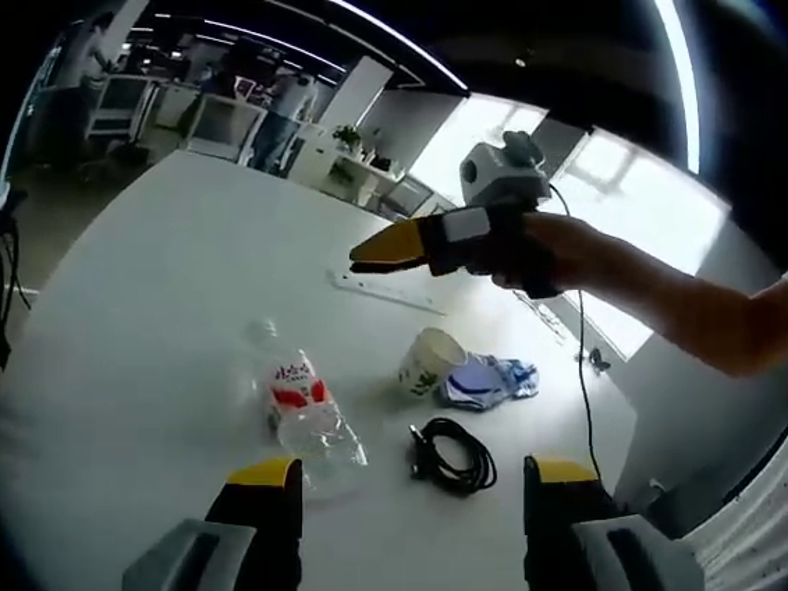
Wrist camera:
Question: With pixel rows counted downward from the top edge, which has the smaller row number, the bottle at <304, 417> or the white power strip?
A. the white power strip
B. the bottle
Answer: A

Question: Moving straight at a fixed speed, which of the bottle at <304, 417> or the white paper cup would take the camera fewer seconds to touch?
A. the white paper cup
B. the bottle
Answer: B

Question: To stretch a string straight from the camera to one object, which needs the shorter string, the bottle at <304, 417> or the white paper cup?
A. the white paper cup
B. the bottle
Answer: B

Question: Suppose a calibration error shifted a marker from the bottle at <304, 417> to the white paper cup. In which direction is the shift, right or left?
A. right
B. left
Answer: A

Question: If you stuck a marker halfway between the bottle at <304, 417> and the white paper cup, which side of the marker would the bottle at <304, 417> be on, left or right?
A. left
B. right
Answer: A

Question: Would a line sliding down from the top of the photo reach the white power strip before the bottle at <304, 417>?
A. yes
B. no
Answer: A

